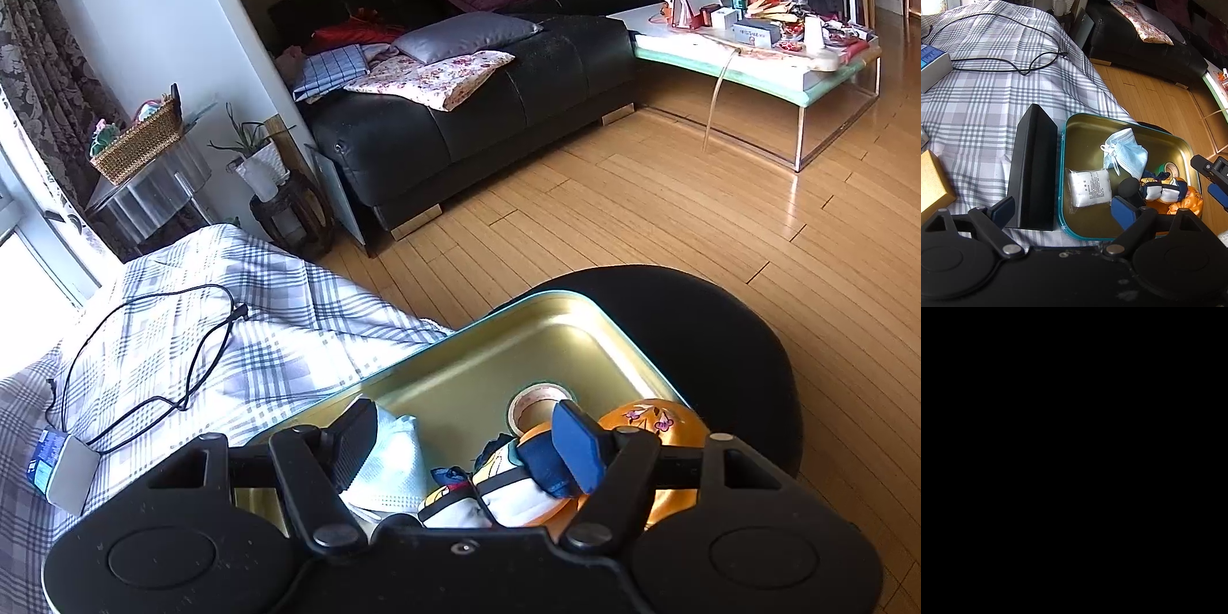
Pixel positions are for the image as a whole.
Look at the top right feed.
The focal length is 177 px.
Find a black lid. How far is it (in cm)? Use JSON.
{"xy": [1034, 170], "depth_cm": 20.0}
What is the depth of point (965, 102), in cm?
28.8
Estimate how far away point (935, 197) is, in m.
0.181
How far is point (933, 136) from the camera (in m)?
0.244
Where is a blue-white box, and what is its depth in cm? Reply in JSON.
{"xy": [926, 65], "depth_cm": 24.7}
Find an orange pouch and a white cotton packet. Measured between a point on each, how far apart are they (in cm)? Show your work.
Orange pouch: pixel (1187, 200), depth ≈ 25.5 cm
White cotton packet: pixel (1089, 187), depth ≈ 23.8 cm
Difference across the image ≈ 19.1 cm
Depth difference = 25.5 - 23.8 = 1.7 cm
Straight-line distance = √(difference across the image² + depth difference²) = √(19.1² + 1.7²) = 19.2 cm
